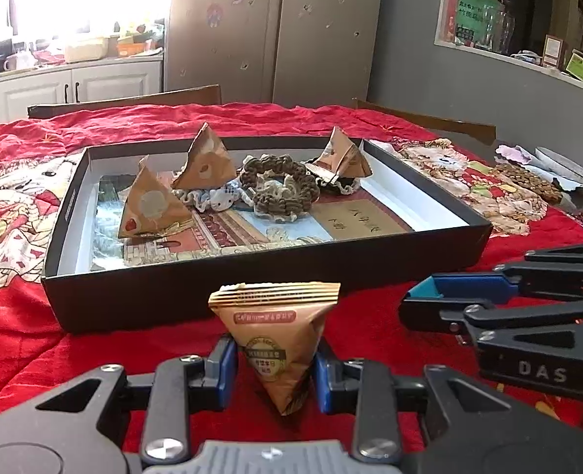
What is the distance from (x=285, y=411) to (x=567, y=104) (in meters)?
1.122

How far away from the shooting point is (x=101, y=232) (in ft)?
0.827

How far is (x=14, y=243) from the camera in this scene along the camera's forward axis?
222 mm

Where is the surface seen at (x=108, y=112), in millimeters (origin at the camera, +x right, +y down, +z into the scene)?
(-316, -223, 556)

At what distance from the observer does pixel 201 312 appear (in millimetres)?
198

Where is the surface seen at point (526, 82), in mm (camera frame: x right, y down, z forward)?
(744, -495, 903)

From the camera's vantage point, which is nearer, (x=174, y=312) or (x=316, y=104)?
(x=174, y=312)

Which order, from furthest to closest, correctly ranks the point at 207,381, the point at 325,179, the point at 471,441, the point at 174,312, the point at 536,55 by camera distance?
the point at 536,55 > the point at 325,179 > the point at 174,312 > the point at 207,381 > the point at 471,441

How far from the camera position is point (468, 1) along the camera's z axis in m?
1.035

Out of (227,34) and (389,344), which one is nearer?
(389,344)

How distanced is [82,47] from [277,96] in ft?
3.497

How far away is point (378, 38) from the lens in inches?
60.89

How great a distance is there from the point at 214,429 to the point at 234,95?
1.464 meters

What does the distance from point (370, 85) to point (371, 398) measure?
1807mm

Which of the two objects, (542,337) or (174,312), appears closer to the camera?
(542,337)

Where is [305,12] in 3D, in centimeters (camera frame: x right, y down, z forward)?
(6.8, -94.6, 133.1)

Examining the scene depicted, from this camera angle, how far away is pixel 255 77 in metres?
1.417

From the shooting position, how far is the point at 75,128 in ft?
1.559

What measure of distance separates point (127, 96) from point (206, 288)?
68.27 inches

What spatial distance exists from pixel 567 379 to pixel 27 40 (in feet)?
7.711

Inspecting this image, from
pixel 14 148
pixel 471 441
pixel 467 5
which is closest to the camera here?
pixel 471 441

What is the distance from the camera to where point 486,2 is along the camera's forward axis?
3.301 feet

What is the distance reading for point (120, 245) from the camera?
241 millimetres
